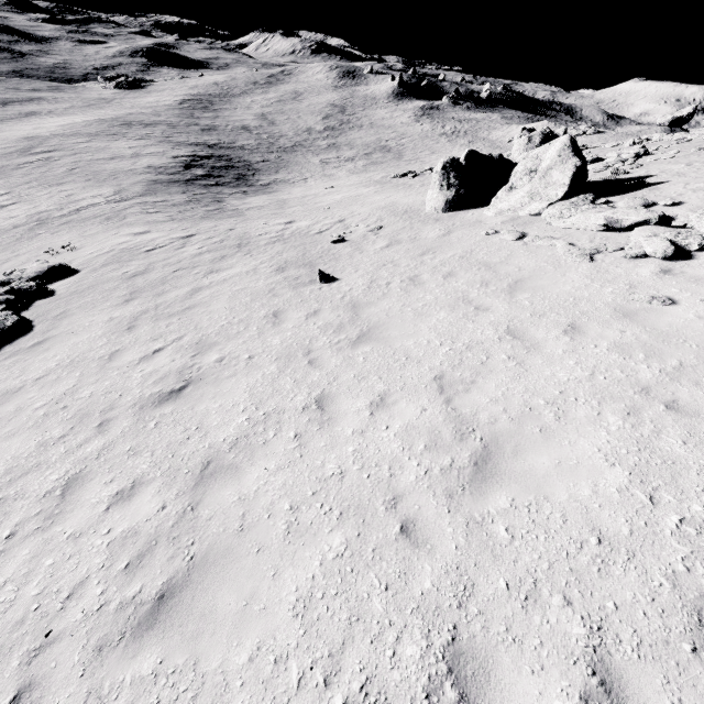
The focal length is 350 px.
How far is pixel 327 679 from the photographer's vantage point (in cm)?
327

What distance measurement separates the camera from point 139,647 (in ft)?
12.1

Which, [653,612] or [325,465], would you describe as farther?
[325,465]

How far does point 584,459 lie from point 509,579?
1.98m

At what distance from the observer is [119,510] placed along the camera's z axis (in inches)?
201

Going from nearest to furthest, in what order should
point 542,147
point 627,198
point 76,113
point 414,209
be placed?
point 627,198 < point 542,147 < point 414,209 < point 76,113

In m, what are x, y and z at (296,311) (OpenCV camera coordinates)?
(-1.55, -1.12, 9.82)

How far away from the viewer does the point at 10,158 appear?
113 ft

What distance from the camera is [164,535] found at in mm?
4703

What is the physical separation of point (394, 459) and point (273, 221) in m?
18.9

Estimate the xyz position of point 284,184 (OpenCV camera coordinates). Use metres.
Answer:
(-7.01, -17.38, 36.47)

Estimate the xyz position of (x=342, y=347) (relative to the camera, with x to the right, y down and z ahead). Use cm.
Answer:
(-21, -11, 804)

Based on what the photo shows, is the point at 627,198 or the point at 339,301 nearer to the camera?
the point at 339,301

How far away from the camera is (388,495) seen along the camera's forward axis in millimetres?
4715

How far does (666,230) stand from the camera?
30.9ft

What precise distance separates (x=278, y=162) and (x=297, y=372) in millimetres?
47417

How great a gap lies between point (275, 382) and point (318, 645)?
179 inches

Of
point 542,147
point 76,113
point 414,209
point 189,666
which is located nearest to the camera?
point 189,666

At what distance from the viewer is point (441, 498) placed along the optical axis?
4562mm

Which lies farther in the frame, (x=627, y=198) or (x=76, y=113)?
(x=76, y=113)

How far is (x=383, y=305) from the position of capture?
9.52m

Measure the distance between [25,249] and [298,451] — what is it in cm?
2261

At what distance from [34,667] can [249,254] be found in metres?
13.6
